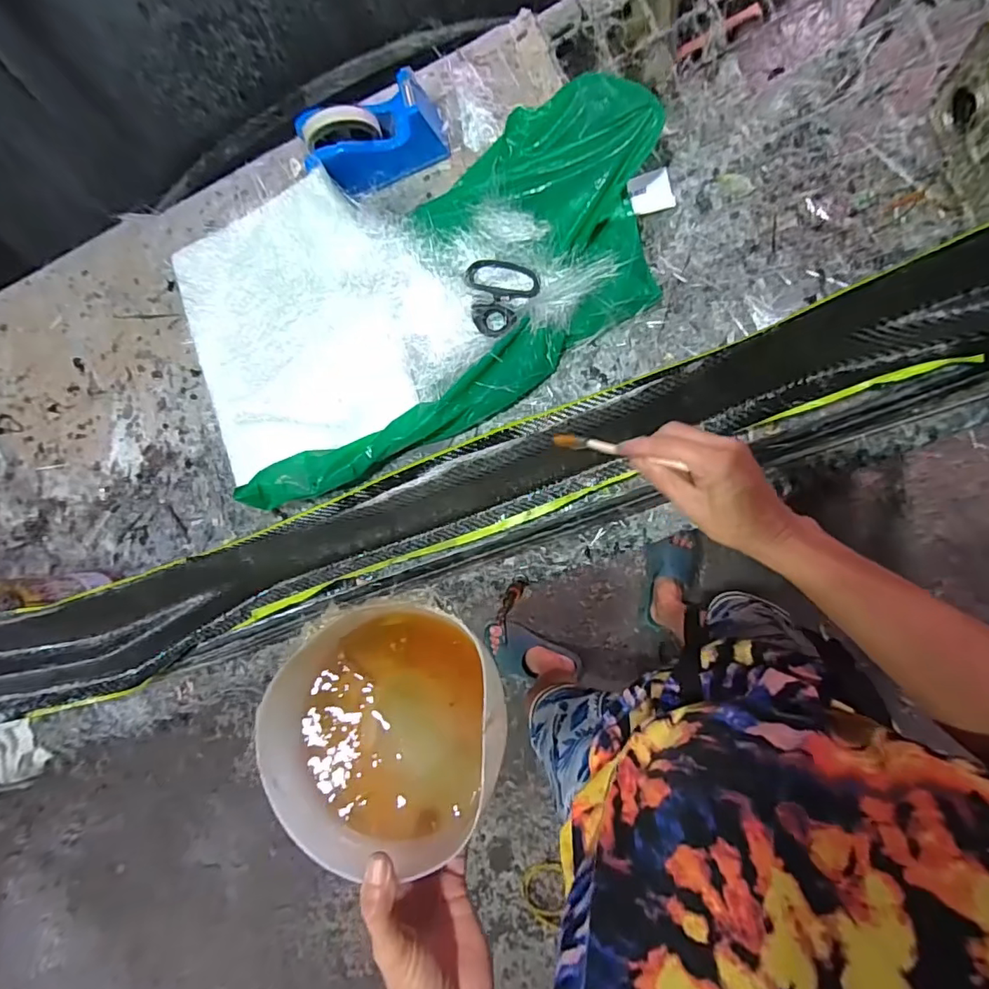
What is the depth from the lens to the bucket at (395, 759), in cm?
39.4
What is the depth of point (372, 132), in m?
0.563
